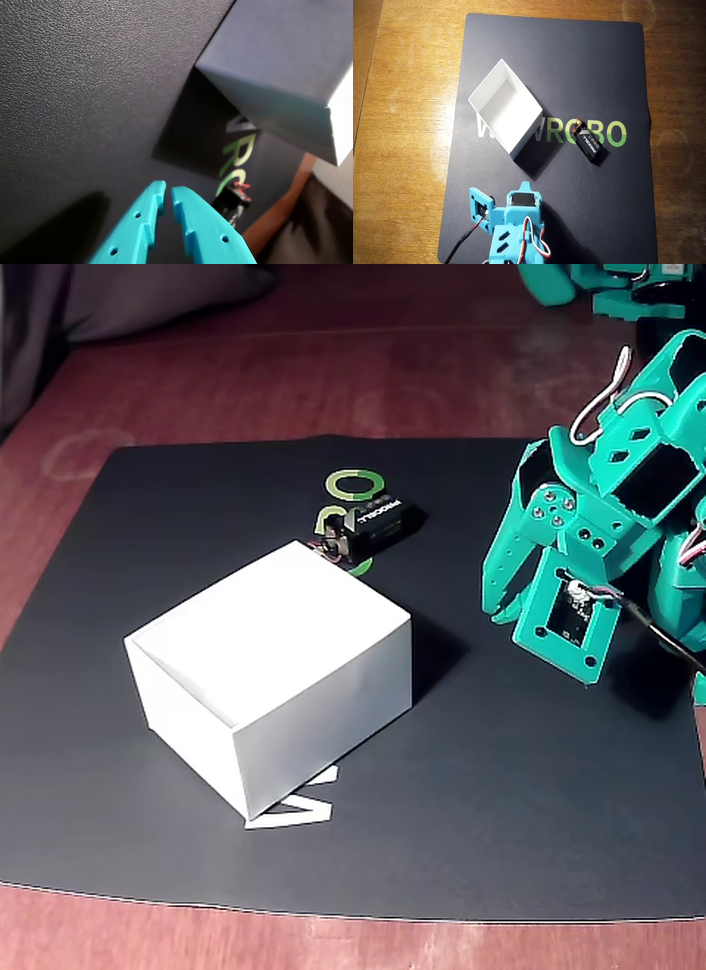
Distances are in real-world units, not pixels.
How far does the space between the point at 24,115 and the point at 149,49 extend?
68mm

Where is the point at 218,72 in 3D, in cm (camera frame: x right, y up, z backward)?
(3.4, 4.3, -11.4)

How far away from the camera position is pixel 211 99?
5.72 inches

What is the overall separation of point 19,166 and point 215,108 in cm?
13.2

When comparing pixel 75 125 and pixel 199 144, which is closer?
pixel 75 125

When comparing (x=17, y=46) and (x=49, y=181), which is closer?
(x=17, y=46)

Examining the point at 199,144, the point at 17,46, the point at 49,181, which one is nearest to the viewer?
the point at 17,46

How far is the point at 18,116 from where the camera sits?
0.083 meters

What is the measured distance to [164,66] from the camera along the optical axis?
0.367ft

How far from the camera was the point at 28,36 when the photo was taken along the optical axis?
0.242 ft

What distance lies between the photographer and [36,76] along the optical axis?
0.264 feet

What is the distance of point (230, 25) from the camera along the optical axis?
11.6 centimetres

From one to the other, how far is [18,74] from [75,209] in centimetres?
8.0

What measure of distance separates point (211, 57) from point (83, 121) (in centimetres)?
8.5

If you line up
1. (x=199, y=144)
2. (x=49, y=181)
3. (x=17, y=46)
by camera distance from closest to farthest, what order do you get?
(x=17, y=46) → (x=49, y=181) → (x=199, y=144)

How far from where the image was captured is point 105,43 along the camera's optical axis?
0.090 m

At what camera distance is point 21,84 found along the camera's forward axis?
3.10 inches

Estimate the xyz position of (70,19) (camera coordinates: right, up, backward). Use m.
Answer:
(-0.037, 0.052, -0.079)

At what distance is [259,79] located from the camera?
9.7cm

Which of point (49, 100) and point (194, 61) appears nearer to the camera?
point (49, 100)

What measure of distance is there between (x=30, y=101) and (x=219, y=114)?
0.425ft

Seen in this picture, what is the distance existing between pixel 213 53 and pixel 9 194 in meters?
0.136

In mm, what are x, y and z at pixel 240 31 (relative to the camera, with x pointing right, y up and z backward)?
(46, 65, -111)
